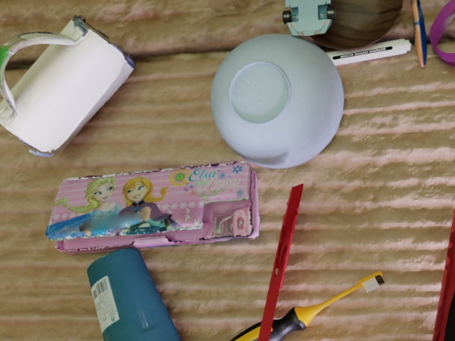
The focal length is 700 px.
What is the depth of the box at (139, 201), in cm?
76.1
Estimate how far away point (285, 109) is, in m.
0.712
